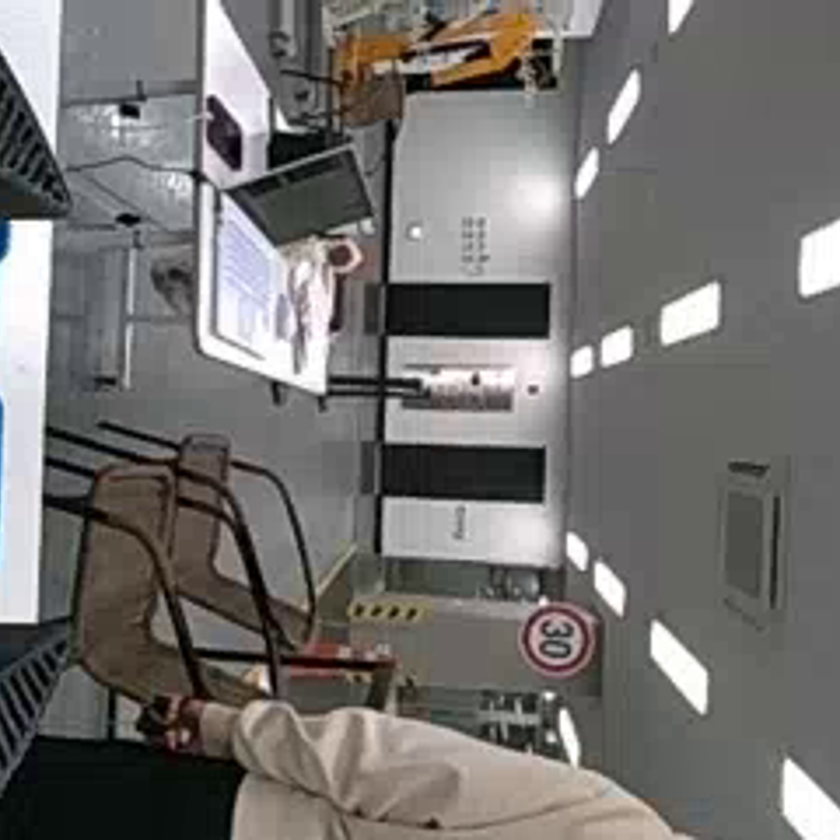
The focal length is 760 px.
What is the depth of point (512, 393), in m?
8.34
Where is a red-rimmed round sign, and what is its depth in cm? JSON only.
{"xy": [558, 642], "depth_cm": 479.0}
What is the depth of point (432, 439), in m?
8.49
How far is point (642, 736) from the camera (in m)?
6.17
